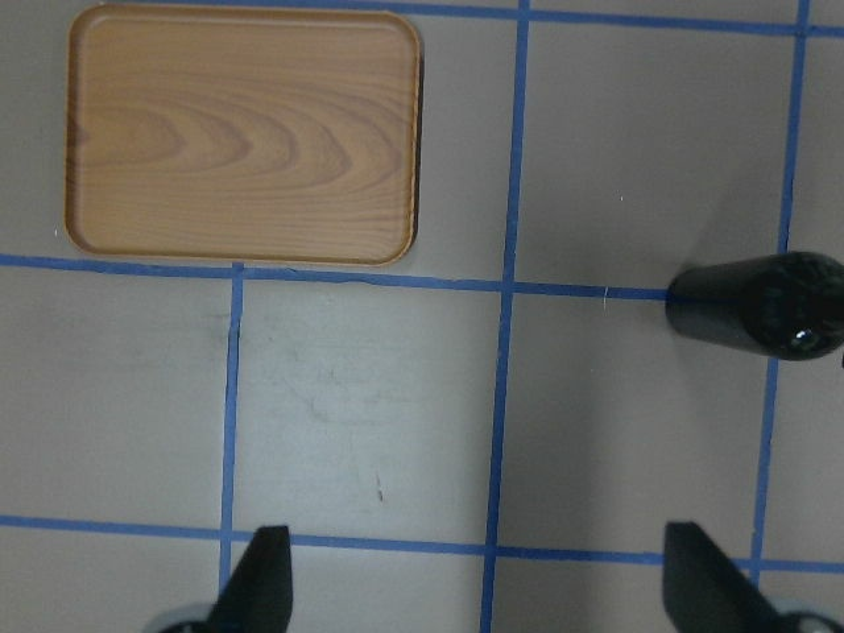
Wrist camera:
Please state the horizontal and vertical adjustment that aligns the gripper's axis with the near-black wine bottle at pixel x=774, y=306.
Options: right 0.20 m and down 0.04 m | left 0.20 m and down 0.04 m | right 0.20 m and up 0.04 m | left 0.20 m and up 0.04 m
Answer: right 0.20 m and up 0.04 m
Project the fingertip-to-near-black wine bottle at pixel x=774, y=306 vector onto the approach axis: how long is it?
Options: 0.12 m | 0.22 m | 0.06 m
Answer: 0.22 m
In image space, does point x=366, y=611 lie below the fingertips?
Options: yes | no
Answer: yes
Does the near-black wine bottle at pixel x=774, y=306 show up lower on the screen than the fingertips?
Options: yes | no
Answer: no
